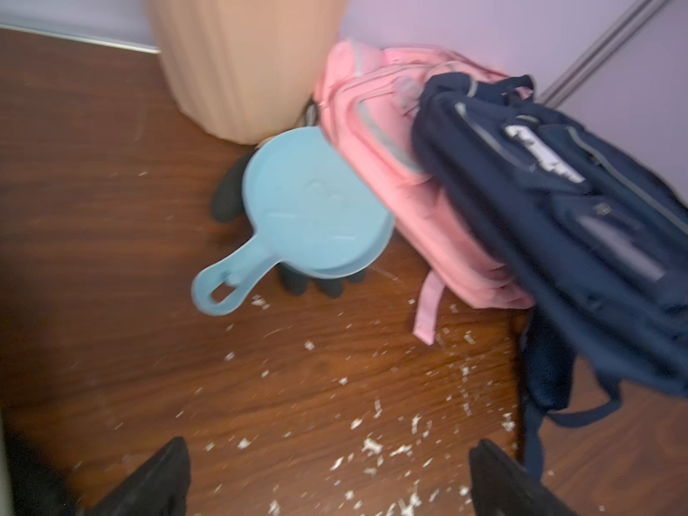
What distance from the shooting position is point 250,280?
0.239m

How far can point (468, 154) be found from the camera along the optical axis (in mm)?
303

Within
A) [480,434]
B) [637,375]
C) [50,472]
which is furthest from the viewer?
[480,434]

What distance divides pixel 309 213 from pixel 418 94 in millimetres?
231

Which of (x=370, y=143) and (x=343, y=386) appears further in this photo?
(x=370, y=143)

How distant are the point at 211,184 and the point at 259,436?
229 mm

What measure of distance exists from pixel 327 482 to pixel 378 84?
40.3 centimetres

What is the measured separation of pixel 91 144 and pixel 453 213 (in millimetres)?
371

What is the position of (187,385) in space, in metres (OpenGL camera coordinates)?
(-0.124, -0.094, -0.218)

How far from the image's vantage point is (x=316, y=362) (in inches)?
10.50

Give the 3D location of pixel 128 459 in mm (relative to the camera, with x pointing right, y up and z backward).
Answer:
(-150, -131, -188)

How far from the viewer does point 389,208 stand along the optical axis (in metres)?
0.320

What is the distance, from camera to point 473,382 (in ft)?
1.077

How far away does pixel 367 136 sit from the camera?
0.320 metres

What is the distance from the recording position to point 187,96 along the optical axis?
275 millimetres

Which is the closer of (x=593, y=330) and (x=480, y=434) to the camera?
(x=593, y=330)

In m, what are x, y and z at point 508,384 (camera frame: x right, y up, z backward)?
(0.191, -0.139, -0.347)

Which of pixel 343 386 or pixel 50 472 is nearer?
pixel 50 472

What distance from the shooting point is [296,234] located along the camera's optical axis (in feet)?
0.918

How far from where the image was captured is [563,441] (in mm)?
349

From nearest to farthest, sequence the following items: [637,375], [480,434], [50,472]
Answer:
1. [50,472]
2. [637,375]
3. [480,434]

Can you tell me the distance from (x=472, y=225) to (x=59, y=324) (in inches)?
14.61

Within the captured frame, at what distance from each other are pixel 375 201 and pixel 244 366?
0.202 m
